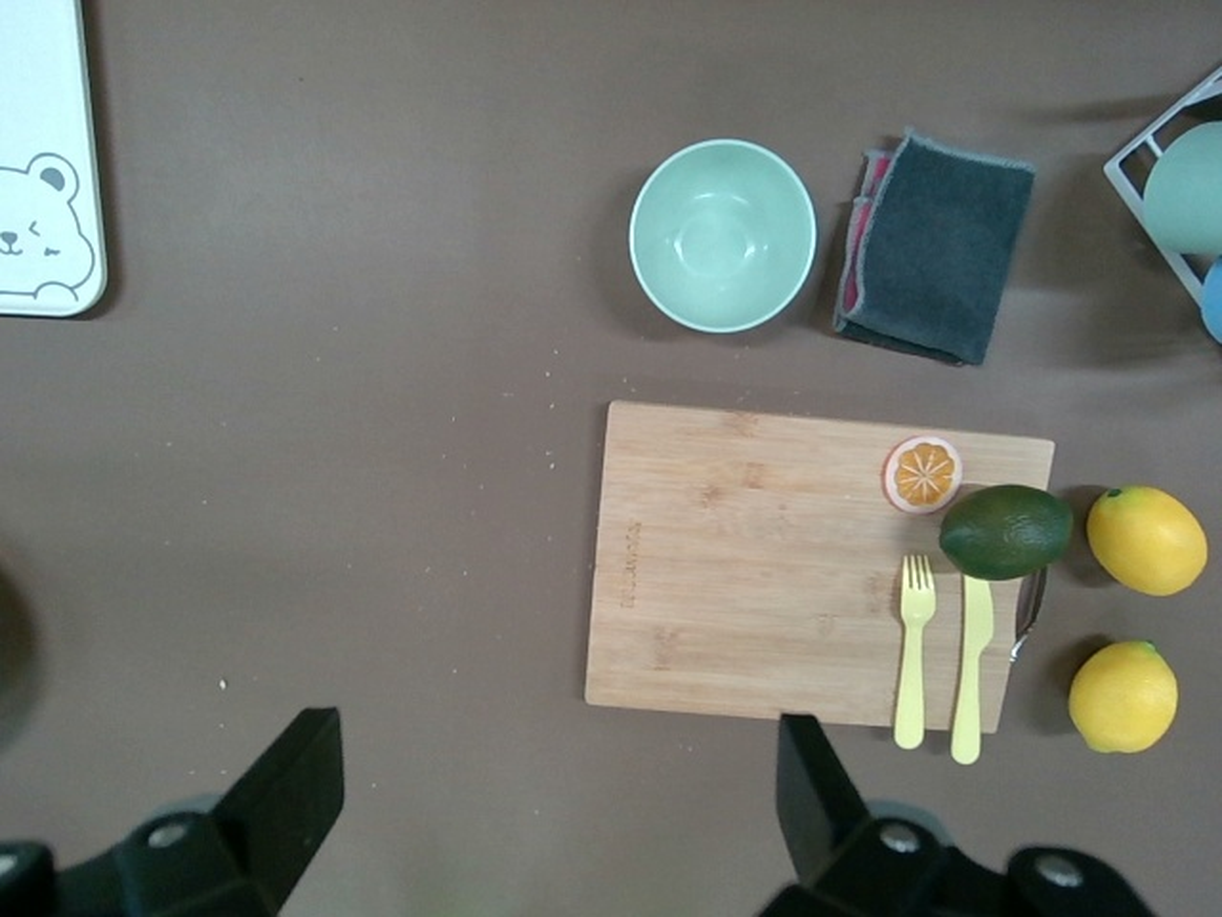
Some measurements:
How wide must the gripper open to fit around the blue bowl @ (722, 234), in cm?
Close to 11.9 cm.
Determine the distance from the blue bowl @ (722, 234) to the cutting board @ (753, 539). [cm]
About 22.1 cm apart.
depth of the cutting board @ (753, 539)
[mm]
The camera is 551 mm from the cutting board @ (753, 539).
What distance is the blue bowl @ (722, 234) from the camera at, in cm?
I'd estimate 51.2 cm.
